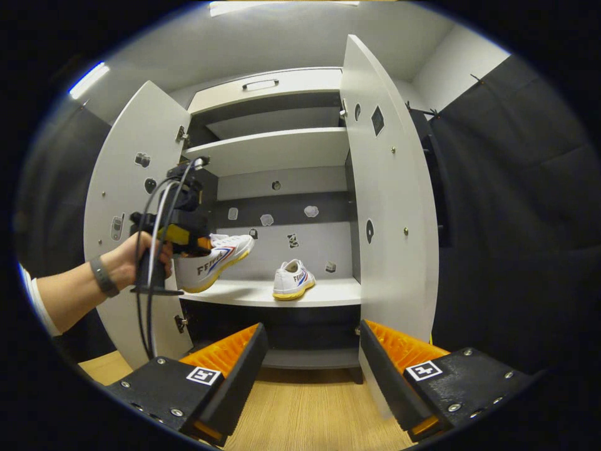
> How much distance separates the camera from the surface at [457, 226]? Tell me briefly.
In this image, the depth of the surface at [457, 226] is roughly 0.718 m.
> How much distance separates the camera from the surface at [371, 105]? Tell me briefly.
In this image, the depth of the surface at [371, 105] is roughly 0.233 m.
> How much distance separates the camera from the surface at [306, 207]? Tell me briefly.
In this image, the depth of the surface at [306, 207] is roughly 0.709 m.
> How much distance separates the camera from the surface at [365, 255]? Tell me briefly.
In this image, the depth of the surface at [365, 255] is roughly 0.350 m.
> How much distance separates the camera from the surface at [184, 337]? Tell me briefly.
In this image, the depth of the surface at [184, 337] is roughly 0.421 m.
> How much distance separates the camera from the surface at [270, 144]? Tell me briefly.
In this image, the depth of the surface at [270, 144] is roughly 0.494 m.
